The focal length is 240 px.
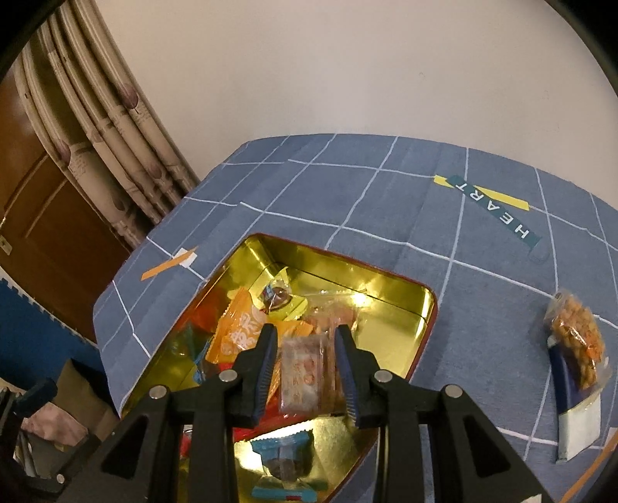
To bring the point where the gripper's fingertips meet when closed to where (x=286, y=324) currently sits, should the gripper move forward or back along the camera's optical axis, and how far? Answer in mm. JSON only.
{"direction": "forward", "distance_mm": 41}

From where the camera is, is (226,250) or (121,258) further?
(121,258)

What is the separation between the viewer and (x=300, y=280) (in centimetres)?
22.6

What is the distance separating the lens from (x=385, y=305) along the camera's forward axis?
18.5 centimetres

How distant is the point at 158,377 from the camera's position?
0.568 ft

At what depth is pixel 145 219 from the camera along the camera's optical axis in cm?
84.3

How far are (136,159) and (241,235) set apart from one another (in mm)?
818

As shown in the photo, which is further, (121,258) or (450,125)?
(121,258)

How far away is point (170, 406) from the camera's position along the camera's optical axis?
0.06 m

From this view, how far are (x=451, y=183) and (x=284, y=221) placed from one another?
22.3cm

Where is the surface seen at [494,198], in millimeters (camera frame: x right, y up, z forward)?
(228, 83, 210)

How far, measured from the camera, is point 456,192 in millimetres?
235

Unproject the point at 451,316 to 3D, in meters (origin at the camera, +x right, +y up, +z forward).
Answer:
(0.117, -0.039, 0.161)

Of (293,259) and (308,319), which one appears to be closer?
(308,319)

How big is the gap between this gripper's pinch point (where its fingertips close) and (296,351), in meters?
0.02

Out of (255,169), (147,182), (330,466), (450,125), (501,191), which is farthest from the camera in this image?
(147,182)

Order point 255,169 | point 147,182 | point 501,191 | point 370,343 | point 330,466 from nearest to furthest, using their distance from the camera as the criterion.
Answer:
point 330,466
point 370,343
point 501,191
point 255,169
point 147,182

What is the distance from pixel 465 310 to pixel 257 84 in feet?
1.79

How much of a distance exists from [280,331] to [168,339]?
104mm

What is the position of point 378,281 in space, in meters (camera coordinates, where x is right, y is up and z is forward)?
(0.052, -0.010, 0.163)

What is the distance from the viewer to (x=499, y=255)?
0.17 m

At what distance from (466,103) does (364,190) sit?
0.22 meters

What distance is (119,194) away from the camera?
2.329ft

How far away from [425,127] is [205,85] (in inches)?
21.65

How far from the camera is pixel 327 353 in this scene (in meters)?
0.14

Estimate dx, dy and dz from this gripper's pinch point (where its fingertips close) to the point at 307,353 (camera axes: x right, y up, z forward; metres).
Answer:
(0.000, -0.015, 0.008)

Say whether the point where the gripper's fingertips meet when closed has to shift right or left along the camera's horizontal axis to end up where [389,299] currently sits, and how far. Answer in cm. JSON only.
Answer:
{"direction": "right", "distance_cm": 6.5}
